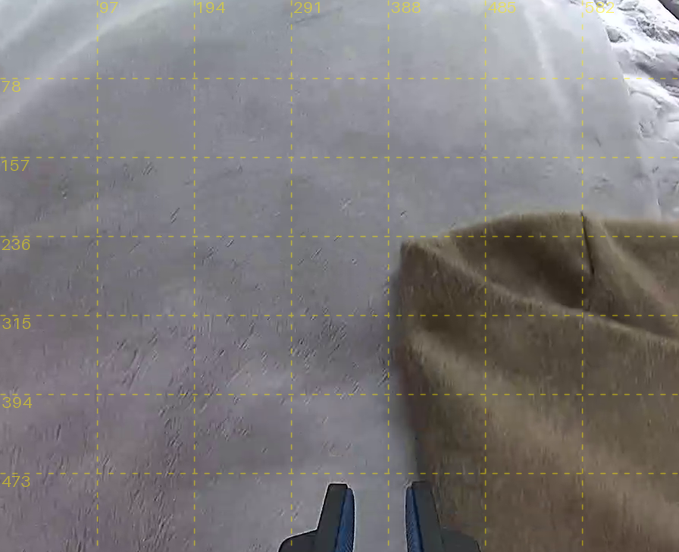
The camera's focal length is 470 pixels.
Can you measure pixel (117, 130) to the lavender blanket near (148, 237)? 66 millimetres
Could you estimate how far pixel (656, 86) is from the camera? 280 millimetres
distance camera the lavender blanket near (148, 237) 169 millimetres
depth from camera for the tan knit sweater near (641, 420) 146 millimetres
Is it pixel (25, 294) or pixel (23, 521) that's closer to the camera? pixel (23, 521)
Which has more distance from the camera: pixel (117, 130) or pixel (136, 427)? pixel (117, 130)
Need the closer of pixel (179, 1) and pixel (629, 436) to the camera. pixel (629, 436)
